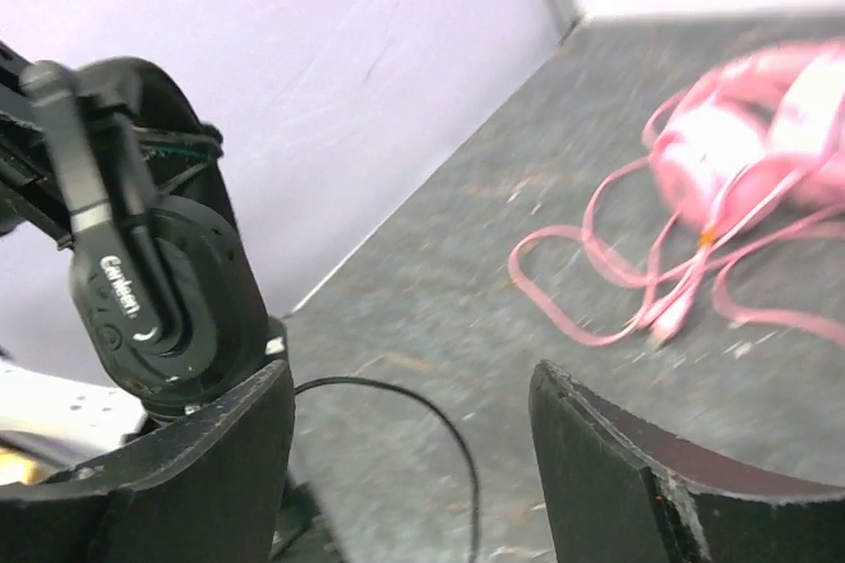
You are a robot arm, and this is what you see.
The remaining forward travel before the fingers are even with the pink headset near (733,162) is ten inches.
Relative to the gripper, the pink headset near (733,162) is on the right.
